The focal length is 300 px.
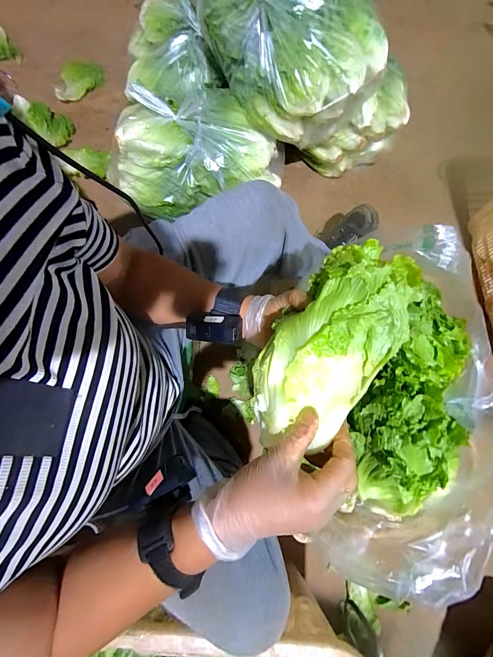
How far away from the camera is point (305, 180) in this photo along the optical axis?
3.243 feet

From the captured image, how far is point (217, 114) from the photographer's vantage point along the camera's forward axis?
0.745m

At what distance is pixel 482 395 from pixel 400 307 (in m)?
0.306

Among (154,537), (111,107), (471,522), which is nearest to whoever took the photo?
(154,537)

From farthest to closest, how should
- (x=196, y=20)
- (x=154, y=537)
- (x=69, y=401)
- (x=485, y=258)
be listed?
(x=485, y=258) > (x=196, y=20) > (x=154, y=537) > (x=69, y=401)

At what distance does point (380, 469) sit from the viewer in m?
0.451

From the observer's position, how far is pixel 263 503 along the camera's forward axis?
244 mm

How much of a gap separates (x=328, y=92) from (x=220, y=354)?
2.507ft

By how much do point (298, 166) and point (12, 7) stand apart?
138.7cm

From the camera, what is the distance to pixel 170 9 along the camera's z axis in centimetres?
76.5

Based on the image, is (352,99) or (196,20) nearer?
(352,99)

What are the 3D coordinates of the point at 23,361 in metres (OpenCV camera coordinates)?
(-0.154, 0.023, 0.208)

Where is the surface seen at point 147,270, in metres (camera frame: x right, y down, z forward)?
(-0.129, -0.075, 0.392)

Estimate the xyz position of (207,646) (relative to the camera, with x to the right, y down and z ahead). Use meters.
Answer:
(-0.049, 0.403, 0.381)

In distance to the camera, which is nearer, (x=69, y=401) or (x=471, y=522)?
(x=69, y=401)

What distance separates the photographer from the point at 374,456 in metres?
0.458

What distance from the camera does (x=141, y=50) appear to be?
2.745 ft

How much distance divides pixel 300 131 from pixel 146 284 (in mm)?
624

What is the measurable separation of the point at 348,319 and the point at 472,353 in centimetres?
34.1

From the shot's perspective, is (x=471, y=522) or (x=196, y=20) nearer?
(x=471, y=522)

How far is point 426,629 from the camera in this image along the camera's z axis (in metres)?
0.677

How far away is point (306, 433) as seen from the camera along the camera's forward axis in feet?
0.863

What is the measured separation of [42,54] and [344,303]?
165.5 cm
